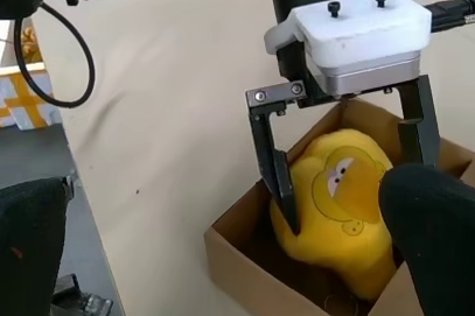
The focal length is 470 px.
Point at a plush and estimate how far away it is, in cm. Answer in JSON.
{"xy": [341, 192], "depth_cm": 25.2}
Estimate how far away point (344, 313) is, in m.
0.262
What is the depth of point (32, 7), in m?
0.277
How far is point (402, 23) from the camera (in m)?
0.180
